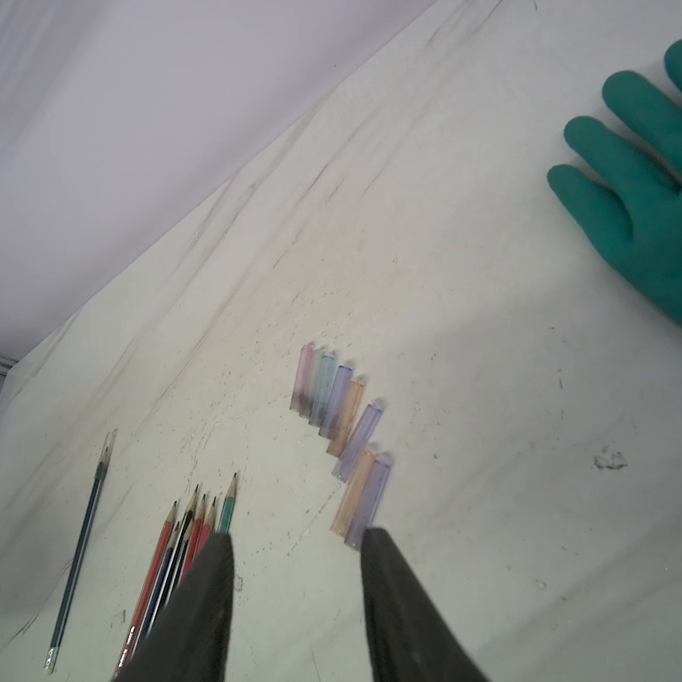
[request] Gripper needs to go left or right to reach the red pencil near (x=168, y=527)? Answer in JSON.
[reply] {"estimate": "left"}
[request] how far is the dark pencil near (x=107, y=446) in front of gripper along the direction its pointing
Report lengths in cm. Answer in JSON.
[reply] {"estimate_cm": 26.9}
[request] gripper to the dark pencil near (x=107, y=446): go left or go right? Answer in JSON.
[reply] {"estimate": "left"}
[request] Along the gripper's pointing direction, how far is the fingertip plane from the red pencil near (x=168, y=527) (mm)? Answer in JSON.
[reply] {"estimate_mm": 149}
